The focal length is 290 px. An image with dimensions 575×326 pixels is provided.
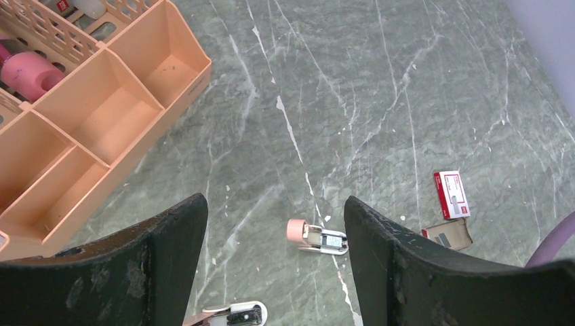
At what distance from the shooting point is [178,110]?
0.34 meters

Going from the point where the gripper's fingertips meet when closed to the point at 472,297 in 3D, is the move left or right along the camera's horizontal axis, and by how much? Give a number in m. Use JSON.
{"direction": "right", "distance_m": 0.039}

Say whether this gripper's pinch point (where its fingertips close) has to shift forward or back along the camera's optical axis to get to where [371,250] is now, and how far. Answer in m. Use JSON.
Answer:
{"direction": "back", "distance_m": 0.049}

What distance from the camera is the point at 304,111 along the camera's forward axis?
407 millimetres

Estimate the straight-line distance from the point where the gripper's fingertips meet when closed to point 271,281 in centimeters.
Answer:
21.0

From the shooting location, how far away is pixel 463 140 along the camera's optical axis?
0.48 metres

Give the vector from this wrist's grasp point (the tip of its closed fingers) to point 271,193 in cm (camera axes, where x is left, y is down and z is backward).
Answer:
(1.2, 1.7, -20.8)

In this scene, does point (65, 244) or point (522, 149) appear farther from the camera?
point (522, 149)

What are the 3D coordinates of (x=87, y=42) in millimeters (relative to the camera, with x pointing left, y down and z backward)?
(187, -115, -272)

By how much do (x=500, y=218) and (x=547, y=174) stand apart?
0.513 feet

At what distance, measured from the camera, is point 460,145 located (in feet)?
1.55

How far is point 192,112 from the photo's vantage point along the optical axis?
1.183 ft

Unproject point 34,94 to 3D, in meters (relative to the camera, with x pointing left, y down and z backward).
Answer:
(0.248, -0.069, -0.284)

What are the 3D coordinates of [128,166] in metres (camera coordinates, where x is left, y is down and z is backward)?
(0.166, 0.001, -0.305)

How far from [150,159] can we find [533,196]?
1.942 ft

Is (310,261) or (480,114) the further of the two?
(480,114)

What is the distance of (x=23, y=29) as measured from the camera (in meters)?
0.32

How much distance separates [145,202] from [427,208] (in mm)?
368

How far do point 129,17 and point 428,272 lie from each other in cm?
41.7

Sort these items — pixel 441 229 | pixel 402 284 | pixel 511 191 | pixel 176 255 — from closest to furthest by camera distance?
pixel 402 284
pixel 176 255
pixel 441 229
pixel 511 191

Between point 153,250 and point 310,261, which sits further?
point 310,261

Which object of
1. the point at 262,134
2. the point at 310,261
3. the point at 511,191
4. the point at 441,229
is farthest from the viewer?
the point at 511,191

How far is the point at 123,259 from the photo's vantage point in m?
0.07

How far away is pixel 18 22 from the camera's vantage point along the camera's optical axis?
314 mm

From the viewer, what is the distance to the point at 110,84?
29.9 centimetres

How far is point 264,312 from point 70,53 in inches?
13.70

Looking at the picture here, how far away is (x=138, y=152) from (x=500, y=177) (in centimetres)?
53.6
